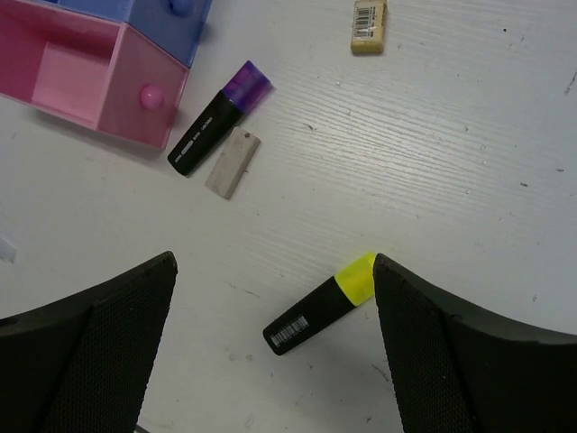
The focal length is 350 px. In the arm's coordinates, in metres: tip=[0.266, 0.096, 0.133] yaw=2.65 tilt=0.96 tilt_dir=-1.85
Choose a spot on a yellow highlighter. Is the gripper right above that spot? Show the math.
Yellow highlighter: at (320, 316)
Where the gripper would land: (328, 250)
Error right in the image: about -0.005 m
Error up in the image: about -0.047 m
Image right, in the arm's axes = (cos(yaw), sin(yaw)) = (cos(2.65), sin(2.65)) = (-0.882, 0.472)
Image up, in the arm's axes = (-sin(yaw), cos(yaw)) = (-0.472, -0.882)
Move = error right * image right + error up * image up = -0.005 * (-0.882, 0.472) + (-0.047) * (-0.472, -0.882) = (0.027, 0.039) m
Goal = tip + move = (0.266, 0.096) + (0.027, 0.039) = (0.293, 0.135) m
Distance to move = sqrt(0.027^2 + 0.039^2) = 0.047 m
Lined up (within 0.02 m)? 0.047 >= 0.02, so no
